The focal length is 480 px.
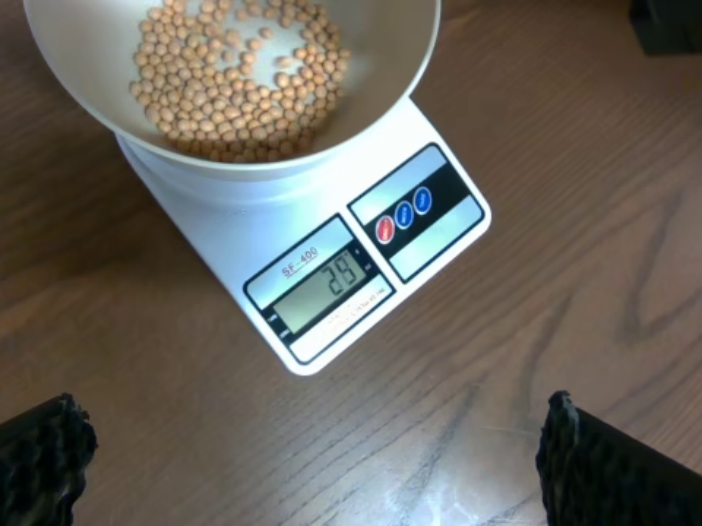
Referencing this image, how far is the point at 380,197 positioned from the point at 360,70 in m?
0.069

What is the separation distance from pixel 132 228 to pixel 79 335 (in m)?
0.065

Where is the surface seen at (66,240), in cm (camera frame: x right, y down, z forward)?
(-15.8, -1.3, 25.3)

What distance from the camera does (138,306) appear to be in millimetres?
255

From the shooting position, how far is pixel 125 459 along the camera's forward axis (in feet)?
0.791

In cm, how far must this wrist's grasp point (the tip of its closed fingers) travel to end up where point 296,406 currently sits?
17.6

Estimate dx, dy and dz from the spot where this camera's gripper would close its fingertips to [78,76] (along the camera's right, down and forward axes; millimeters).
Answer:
(-101, -108, 86)

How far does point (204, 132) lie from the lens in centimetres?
23.3

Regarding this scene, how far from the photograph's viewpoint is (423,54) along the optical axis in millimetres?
198

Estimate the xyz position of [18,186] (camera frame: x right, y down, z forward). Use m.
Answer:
(-0.187, -0.043, 0.253)

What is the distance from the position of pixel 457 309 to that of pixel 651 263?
14.0 cm

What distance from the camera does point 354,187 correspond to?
26.9 cm

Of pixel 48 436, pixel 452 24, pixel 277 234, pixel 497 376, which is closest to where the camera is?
pixel 48 436

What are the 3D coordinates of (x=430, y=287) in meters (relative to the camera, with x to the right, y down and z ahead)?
(0.047, 0.015, 0.290)

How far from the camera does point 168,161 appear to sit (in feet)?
0.579

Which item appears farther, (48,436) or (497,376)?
(497,376)

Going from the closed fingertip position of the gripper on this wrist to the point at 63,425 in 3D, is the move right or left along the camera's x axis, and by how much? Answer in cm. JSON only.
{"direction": "left", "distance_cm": 4.7}

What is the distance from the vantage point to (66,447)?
0.086 meters

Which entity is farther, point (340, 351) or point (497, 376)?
point (497, 376)

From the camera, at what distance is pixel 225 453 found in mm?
252

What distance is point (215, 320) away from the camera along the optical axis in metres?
0.262

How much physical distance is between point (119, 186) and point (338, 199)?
0.126 m

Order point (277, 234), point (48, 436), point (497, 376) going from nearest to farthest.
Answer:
point (48, 436), point (277, 234), point (497, 376)

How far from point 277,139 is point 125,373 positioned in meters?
0.149

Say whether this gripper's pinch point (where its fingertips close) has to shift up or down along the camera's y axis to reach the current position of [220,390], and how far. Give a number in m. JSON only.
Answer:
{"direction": "down", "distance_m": 0.036}

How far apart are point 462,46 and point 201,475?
0.311m

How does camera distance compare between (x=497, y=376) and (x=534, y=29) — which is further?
(x=534, y=29)
